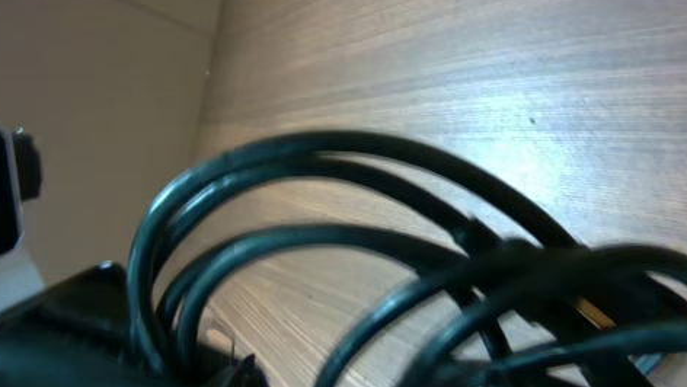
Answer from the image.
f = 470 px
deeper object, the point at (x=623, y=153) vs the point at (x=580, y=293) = point at (x=623, y=153)
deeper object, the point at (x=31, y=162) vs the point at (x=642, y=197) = point at (x=642, y=197)
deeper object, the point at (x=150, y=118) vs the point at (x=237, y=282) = point at (x=150, y=118)
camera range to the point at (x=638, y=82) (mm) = 284
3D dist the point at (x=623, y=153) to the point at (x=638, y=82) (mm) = 45
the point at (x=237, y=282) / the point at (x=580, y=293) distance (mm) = 634
